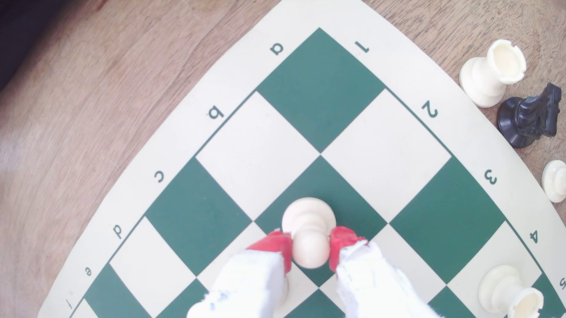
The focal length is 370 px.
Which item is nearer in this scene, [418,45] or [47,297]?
[418,45]

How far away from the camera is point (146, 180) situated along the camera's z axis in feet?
0.499

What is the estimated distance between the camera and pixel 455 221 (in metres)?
0.130

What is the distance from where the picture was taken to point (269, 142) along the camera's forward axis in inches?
5.64

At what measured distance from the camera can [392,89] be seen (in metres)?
0.136

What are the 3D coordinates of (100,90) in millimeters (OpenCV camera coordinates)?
(-103, -40, 161)

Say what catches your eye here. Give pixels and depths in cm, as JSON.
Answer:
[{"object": "dark green square", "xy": [346, 195], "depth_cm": 13.8}, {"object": "black knight", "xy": [529, 117], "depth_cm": 10.6}, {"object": "small cream pawn", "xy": [309, 232], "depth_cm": 11.4}]

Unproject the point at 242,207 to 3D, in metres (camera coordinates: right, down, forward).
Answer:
(-0.022, 0.016, 0.144)

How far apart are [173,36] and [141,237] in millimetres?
96

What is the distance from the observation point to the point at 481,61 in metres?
0.114

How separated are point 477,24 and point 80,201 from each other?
0.704 feet

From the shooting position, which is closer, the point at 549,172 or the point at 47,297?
the point at 549,172

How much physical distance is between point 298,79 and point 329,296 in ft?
0.289

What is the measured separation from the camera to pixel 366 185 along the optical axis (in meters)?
0.137

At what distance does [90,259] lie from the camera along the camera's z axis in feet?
0.517

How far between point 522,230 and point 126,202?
17.9 centimetres

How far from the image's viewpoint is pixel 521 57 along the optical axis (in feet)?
0.319
